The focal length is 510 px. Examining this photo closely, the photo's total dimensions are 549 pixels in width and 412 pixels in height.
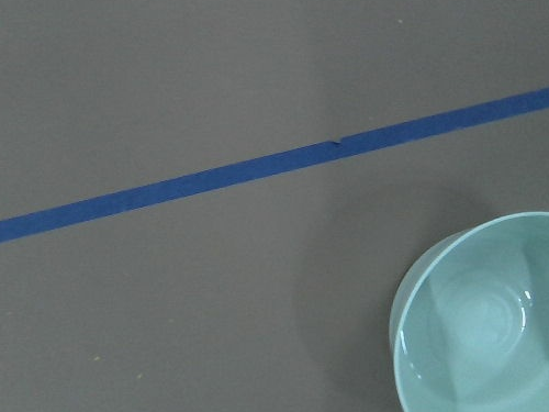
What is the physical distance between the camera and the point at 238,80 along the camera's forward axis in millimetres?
264

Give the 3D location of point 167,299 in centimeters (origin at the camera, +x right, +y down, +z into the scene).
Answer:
(-5.6, 4.9, 26.5)

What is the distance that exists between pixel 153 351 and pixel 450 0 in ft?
0.792

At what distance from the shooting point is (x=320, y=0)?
0.874ft

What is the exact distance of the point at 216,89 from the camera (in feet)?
0.865

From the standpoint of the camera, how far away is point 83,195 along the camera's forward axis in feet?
0.853

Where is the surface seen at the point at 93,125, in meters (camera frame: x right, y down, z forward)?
(-0.092, -0.041, 0.260)

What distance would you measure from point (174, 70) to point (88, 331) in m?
0.141

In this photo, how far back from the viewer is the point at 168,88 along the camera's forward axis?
262 mm

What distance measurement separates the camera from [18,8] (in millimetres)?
256

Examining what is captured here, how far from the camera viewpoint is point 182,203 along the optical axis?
0.264 m

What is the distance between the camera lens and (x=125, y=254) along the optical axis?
0.861 ft

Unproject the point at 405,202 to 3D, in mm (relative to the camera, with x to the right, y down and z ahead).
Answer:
(70, -2, 273)

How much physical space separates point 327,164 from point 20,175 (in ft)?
0.515

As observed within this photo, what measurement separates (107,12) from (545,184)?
0.813 feet

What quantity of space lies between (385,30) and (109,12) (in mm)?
142

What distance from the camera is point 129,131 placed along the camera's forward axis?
0.261 m

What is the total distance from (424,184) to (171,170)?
0.133 metres
